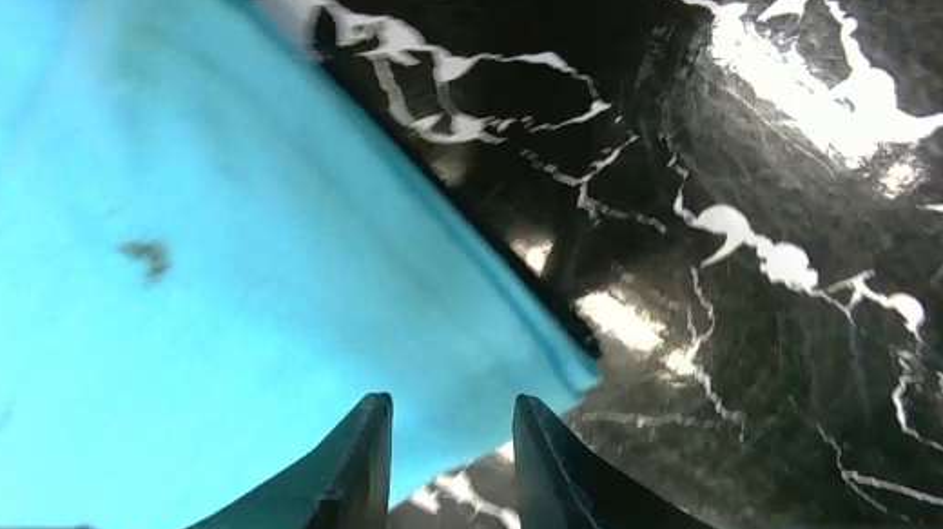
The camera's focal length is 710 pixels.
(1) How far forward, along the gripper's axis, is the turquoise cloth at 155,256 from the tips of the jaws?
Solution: 4.1 centimetres
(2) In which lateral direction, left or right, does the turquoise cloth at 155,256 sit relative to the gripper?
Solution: left
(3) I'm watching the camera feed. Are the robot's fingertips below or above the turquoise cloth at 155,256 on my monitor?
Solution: below
